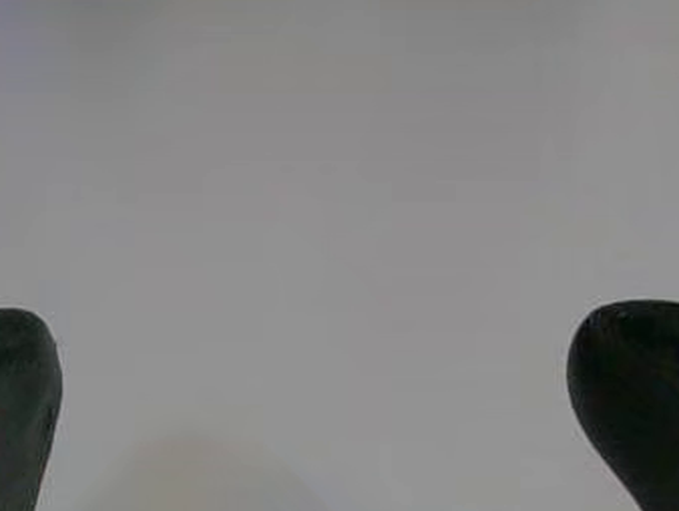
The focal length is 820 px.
3D distance between point 159,423 and point 625,391 - 89 millimeters.
point 392,449 depth value - 149 millimeters.
point 675,483 depth from viewpoint - 88 millimeters.
point 159,423 camera distance - 153 millimeters.
